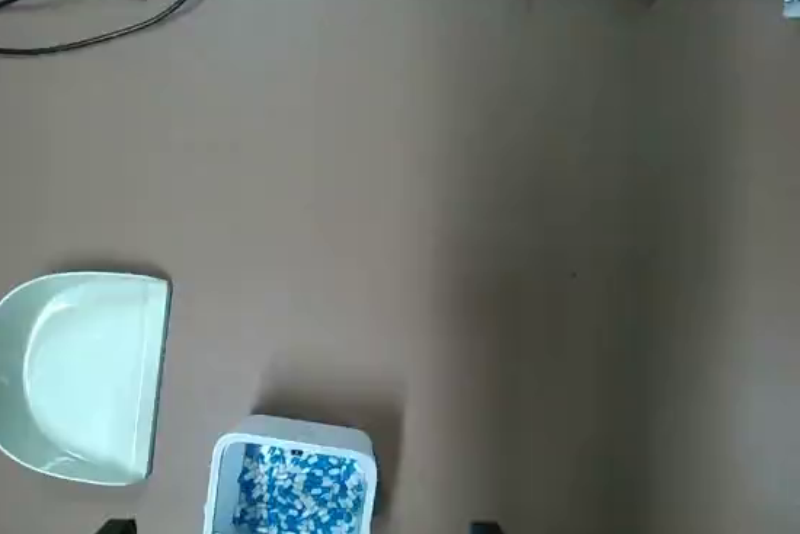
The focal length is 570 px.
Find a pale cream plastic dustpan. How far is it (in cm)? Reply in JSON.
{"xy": [61, 368], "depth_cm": 63.4}
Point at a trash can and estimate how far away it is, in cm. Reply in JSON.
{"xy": [291, 483], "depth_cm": 62.0}
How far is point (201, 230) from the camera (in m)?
0.617
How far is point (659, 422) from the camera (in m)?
0.611
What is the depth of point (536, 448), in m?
0.618
